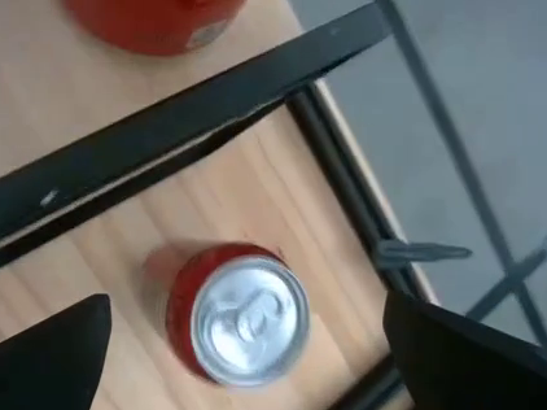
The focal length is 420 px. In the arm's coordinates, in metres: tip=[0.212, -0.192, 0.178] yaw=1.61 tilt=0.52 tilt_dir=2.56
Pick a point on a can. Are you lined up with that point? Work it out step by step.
Can: at (237, 302)
Going straight down, the gripper lands at: (186, 290)
Error right in the image ≈ 0.022 m
Error up in the image ≈ -0.006 m
Image right, in the arm's axes = (cos(yaw), sin(yaw)) = (cos(1.61), sin(1.61)) = (-0.039, 0.999)
Image up, in the arm's axes = (-sin(yaw), cos(yaw)) = (-0.999, -0.039)
Move = error right × image right + error up × image up = 0.022 × (-0.039, 0.999) + (-0.006) × (-0.999, -0.039) = (0.005, 0.022) m
Goal = tip + move = (0.212, -0.192) + (0.005, 0.022) = (0.217, -0.170) m
Length of the move = √(0.005² + 0.022²) = 0.023 m
Lined up (within 0.02 m)? 0.023 ≥ 0.02, so no
